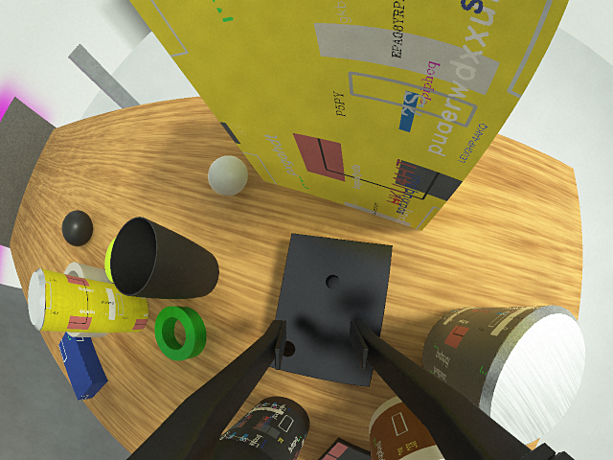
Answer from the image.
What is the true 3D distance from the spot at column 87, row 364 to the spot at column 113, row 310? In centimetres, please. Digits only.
15
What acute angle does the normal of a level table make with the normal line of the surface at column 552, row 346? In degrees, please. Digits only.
0
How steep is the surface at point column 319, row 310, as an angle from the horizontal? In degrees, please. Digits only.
0
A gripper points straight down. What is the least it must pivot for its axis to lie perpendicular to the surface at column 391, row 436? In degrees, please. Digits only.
90
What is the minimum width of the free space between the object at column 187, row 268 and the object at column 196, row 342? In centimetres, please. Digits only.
1
